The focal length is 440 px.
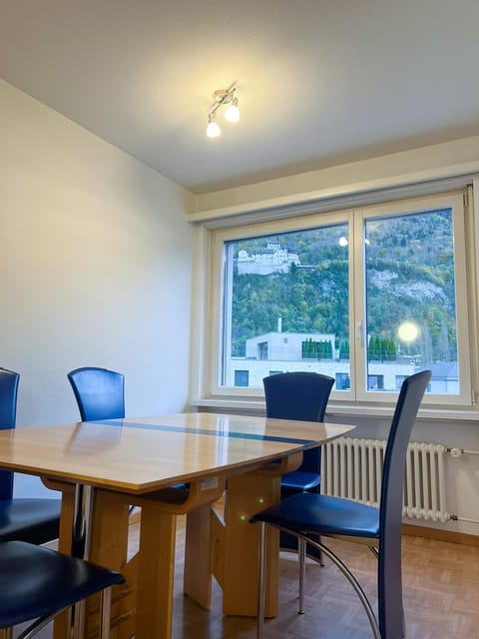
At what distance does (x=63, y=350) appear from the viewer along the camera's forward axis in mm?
2584

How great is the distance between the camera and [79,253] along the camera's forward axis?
8.96 ft

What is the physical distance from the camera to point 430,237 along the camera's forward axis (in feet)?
10.0

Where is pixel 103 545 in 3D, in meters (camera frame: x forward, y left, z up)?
(1.20, 0.37, -0.61)

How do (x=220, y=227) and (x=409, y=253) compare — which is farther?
(x=220, y=227)

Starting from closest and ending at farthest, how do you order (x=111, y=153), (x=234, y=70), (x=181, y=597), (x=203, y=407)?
(x=181, y=597) < (x=234, y=70) < (x=111, y=153) < (x=203, y=407)

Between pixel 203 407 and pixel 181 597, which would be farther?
pixel 203 407

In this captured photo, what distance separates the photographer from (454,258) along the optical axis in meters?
2.93

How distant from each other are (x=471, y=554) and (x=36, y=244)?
3.00 metres

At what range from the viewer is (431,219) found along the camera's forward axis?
10.1ft

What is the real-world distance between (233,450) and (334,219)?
2534 mm

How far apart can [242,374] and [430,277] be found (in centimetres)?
163

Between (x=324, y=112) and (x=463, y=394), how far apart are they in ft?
6.34

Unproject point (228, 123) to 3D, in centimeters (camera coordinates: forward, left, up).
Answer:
(270, 7, 120)

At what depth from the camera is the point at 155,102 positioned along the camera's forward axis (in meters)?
2.52

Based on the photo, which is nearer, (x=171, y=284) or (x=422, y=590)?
(x=422, y=590)

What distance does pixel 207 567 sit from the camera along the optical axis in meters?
1.80

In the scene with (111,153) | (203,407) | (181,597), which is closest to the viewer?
(181,597)

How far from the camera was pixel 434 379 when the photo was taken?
2.90 meters

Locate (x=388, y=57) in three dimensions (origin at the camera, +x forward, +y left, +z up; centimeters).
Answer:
(213, -72, 127)

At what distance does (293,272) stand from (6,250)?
2091mm

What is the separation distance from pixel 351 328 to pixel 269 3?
2.06m

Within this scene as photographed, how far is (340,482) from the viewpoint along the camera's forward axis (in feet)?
9.68
